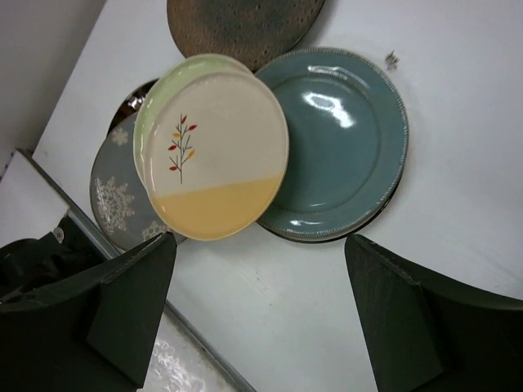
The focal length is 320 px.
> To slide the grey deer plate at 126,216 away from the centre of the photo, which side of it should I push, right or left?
right
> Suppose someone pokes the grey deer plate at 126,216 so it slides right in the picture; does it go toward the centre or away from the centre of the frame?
toward the centre
